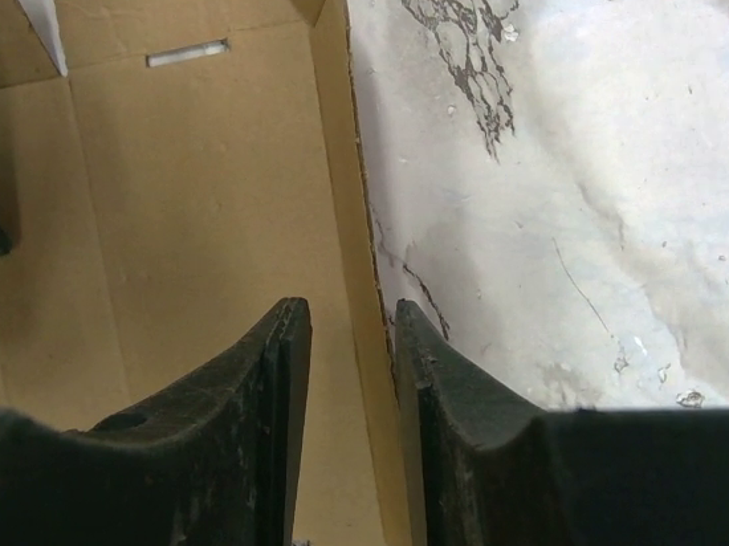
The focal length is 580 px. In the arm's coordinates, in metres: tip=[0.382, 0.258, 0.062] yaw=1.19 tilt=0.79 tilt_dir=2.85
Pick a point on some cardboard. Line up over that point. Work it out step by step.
Cardboard: pixel (166, 178)
Spot straight below the gripper: (367, 283)
Gap right in the picture ≈ -0.071 m
Gap up in the picture ≈ 0.036 m
Picture right, in the arm's axes = (cos(yaw), sin(yaw)) = (cos(1.19), sin(1.19)) = (0.372, 0.928)
Picture up, in the arm's axes = (-sin(yaw), cos(yaw)) = (-0.928, 0.372)
Move = gap right × picture right + gap up × picture up = -0.071 × (0.372, 0.928) + 0.036 × (-0.928, 0.372) = (-0.060, -0.052) m
Goal = tip + move = (0.382, 0.258) + (-0.060, -0.052) = (0.322, 0.206) m
Length of the move = √((-0.060)² + (-0.052)²) = 0.079 m
Lined up to begin with (within 0.02 m)? 0.079 ≥ 0.02, so no
